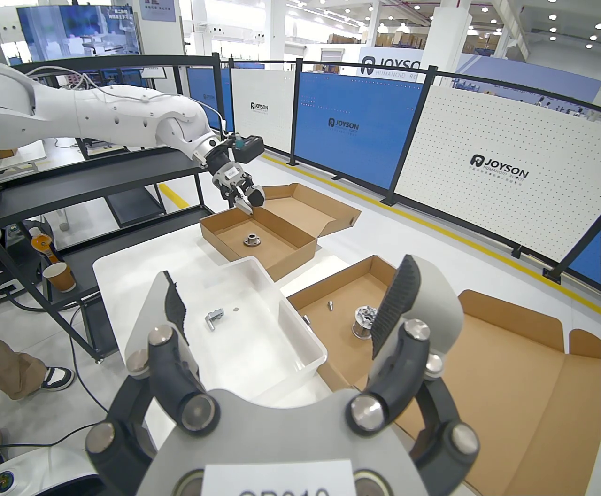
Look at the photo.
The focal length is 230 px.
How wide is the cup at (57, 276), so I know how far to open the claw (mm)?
About 109 millimetres

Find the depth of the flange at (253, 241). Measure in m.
About 0.689 metres

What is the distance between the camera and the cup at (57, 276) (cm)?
About 71.7 centimetres

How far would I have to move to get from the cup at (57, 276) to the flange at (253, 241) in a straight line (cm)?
About 67.0 centimetres

